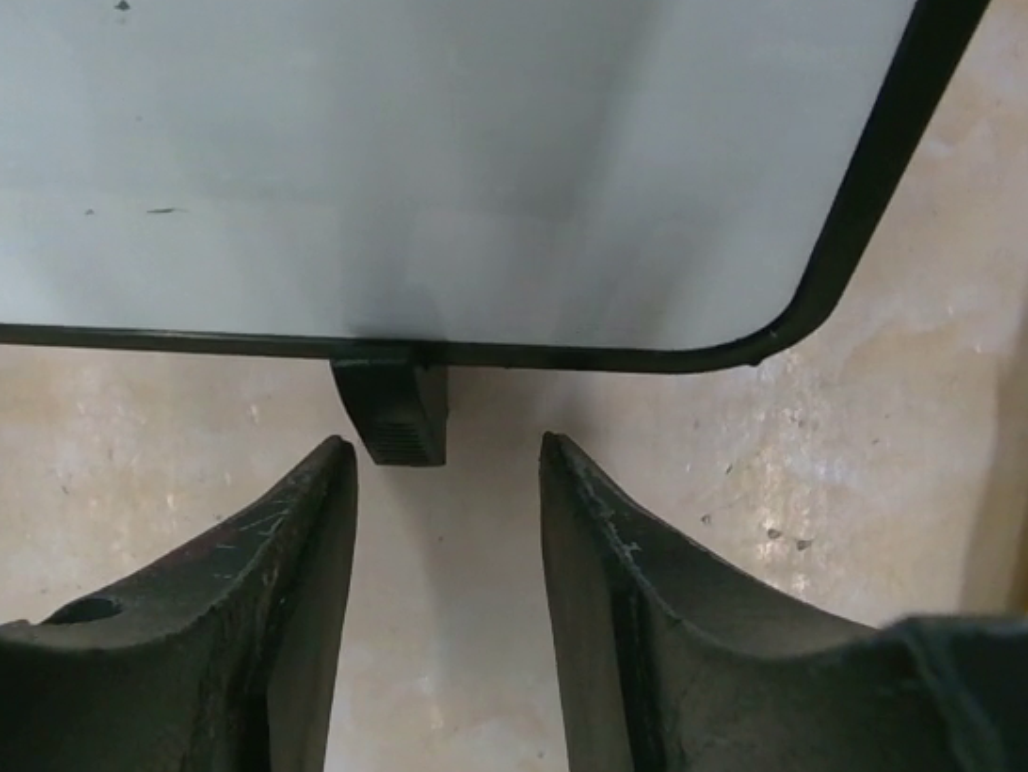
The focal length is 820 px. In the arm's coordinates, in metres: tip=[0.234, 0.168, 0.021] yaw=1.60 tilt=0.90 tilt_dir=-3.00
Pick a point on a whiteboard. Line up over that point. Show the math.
Whiteboard: at (462, 112)
Going straight down, the gripper lands at: (449, 451)
Gap right in the image ≈ 0.010 m
Gap up in the image ≈ 0.046 m
Image right, in the arm's axes = (cos(yaw), sin(yaw)) = (cos(1.60), sin(1.60)) = (-0.029, 1.000)
Image up, in the arm's axes = (-sin(yaw), cos(yaw)) = (-1.000, -0.029)
Move = gap right × image right + gap up × image up = 0.010 × (-0.029, 1.000) + 0.046 × (-1.000, -0.029) = (-0.046, 0.009) m
Target = tip + move = (0.234, 0.168) + (-0.046, 0.009) = (0.188, 0.177) m
Length of the move = √((-0.046)² + 0.009²) = 0.047 m
Lined up before the move (within 0.02 m)? 0.047 ≥ 0.02, so no
